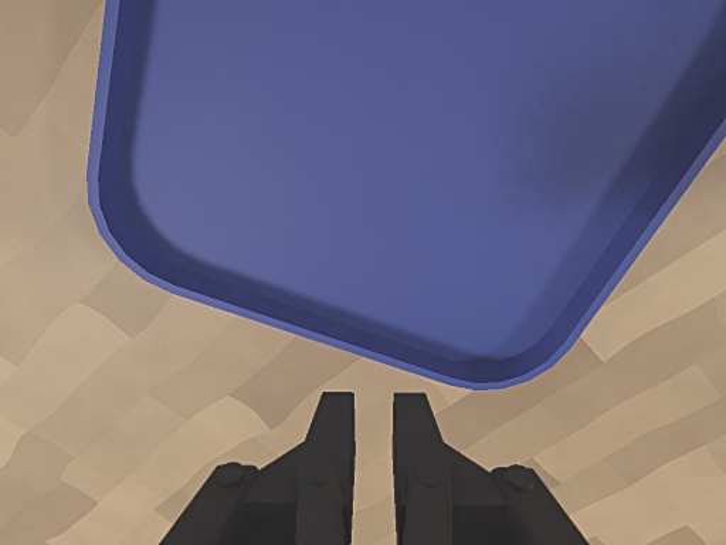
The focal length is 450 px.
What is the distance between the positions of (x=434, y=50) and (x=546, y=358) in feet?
0.407

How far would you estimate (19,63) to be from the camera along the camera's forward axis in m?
0.153

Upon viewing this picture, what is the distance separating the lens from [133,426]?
226 millimetres

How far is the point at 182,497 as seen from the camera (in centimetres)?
24.9

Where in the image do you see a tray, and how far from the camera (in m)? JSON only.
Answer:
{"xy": [403, 163], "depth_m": 0.162}

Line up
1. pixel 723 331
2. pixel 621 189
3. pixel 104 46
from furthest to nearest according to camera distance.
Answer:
pixel 723 331, pixel 621 189, pixel 104 46

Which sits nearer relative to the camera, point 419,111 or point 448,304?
point 419,111

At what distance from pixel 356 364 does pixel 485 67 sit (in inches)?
5.12

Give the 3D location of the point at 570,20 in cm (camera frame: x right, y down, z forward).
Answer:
(6.5, -7.8, 14.1)

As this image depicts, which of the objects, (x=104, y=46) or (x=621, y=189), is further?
(x=621, y=189)

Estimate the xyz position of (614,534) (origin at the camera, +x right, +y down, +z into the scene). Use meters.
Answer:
(0.141, 0.147, 0.254)

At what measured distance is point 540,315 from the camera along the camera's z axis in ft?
0.618

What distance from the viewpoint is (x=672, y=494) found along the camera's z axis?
0.238 metres

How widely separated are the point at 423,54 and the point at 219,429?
0.191 m

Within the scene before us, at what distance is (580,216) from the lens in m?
0.169

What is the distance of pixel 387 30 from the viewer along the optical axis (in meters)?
0.143

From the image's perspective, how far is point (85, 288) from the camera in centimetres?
19.2

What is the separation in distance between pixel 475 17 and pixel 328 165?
0.218 feet
